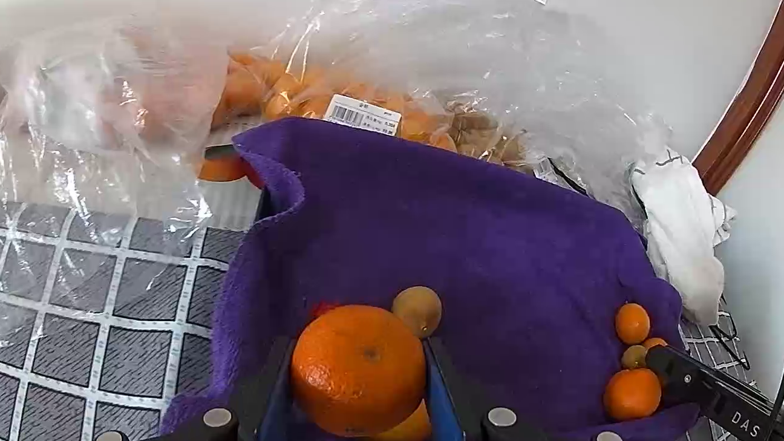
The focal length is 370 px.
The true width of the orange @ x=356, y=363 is 38 mm.
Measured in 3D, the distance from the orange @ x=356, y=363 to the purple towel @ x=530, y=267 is 206 mm.
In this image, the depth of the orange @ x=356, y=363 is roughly 96 mm.
